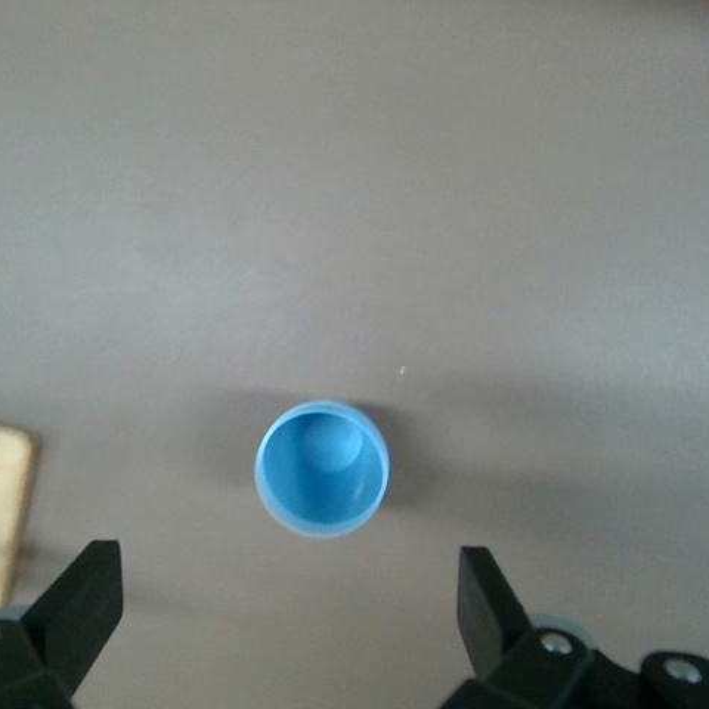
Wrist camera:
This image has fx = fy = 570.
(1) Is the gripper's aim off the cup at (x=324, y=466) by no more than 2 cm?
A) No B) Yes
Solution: A) No
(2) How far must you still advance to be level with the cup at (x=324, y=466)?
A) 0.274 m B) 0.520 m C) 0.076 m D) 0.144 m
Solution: A) 0.274 m
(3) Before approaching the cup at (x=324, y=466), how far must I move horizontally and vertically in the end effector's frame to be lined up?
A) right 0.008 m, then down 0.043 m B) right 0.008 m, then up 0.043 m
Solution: A) right 0.008 m, then down 0.043 m
